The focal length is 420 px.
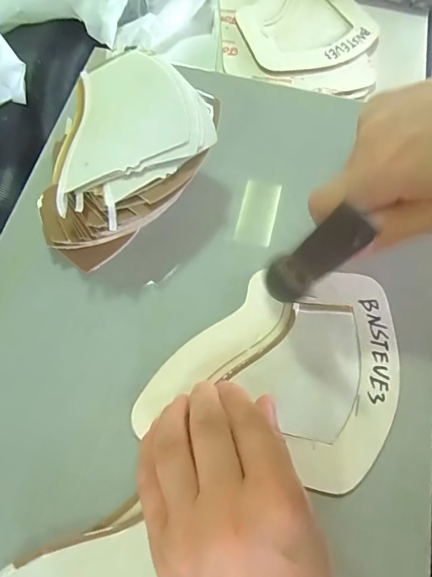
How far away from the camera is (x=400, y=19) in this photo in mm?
417

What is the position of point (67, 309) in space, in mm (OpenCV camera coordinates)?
(-93, 13, 261)

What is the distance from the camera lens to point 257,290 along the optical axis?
0.26 metres

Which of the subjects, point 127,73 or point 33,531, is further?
point 127,73

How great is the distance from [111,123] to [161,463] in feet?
0.60

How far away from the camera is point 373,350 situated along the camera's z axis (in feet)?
0.83

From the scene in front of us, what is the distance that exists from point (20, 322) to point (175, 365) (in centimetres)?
9.8

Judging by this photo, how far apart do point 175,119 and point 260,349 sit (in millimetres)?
144

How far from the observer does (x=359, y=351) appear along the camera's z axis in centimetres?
25.4

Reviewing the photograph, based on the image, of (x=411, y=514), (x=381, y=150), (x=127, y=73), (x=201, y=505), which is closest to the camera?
(x=201, y=505)

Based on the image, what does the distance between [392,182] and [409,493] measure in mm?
166

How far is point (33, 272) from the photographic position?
0.27 metres

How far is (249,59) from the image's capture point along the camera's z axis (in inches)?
14.47

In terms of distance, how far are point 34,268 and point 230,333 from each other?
0.430 feet

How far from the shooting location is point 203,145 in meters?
0.25

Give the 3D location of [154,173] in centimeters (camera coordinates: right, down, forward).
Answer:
(-3.5, -6.5, 23.7)

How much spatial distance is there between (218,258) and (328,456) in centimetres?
13.6

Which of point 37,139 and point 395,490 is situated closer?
point 395,490

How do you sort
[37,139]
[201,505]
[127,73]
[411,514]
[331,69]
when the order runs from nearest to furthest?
[201,505] < [411,514] < [127,73] < [37,139] < [331,69]

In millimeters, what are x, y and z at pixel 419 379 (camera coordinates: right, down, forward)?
(121, 54, 249)

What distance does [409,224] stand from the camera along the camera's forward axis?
0.666ft

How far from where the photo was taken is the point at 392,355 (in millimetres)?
252

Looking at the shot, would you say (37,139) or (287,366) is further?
(37,139)
